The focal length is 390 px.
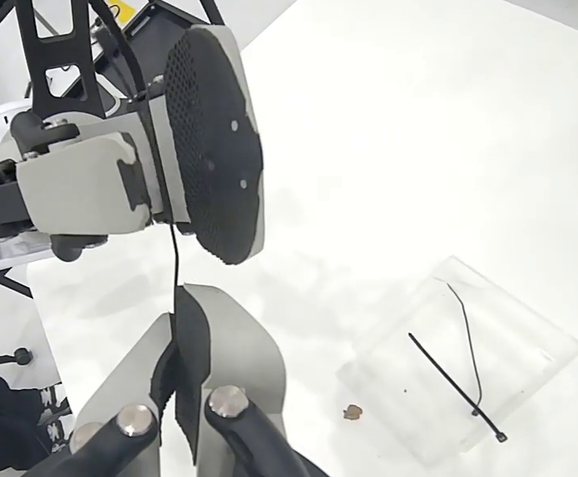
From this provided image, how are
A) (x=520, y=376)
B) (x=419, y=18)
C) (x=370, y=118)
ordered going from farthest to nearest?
(x=419, y=18) > (x=370, y=118) > (x=520, y=376)

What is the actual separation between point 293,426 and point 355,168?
9.46 inches

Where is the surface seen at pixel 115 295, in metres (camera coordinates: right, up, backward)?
(-0.198, -0.069, -0.423)

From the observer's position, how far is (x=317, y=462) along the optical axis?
290 millimetres

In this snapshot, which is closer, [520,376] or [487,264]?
[520,376]

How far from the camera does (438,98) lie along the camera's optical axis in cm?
41.4

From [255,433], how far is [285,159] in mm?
380

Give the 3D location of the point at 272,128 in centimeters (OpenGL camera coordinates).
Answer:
(-2.1, 11.7, -46.2)

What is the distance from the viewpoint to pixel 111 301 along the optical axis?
42.1 centimetres

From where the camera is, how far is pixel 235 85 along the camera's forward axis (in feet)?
0.30

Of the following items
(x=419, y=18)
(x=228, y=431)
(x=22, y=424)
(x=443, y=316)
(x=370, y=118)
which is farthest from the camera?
(x=22, y=424)

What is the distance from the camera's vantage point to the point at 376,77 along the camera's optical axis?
45.0cm

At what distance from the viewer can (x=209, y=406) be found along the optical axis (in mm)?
77

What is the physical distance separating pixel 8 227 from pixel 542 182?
36.8cm

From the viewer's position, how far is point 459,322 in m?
0.32

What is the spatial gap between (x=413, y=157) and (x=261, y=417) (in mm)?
350

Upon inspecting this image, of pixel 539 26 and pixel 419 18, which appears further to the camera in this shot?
pixel 419 18

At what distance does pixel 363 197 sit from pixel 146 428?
33.6cm

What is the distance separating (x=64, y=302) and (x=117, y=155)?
1.448 feet

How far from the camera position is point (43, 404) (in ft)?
2.95

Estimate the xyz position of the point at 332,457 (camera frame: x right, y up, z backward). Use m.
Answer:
(0.033, -0.165, -0.289)

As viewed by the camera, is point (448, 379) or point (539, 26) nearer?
point (448, 379)

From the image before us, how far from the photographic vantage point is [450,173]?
0.38 meters
